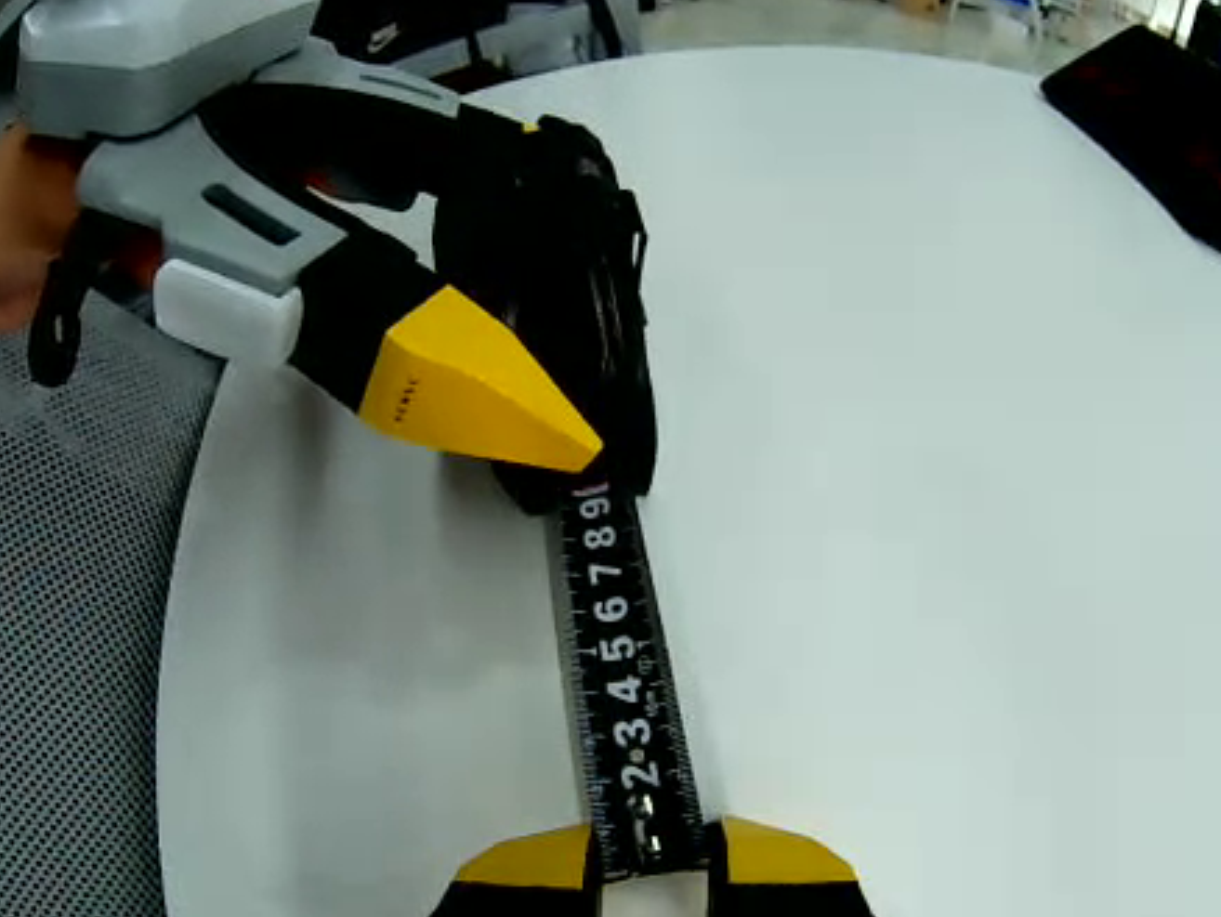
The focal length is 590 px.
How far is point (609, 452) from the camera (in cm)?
14.7
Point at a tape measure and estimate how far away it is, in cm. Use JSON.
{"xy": [645, 818], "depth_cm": 10.6}
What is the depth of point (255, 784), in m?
0.135
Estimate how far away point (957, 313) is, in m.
0.190
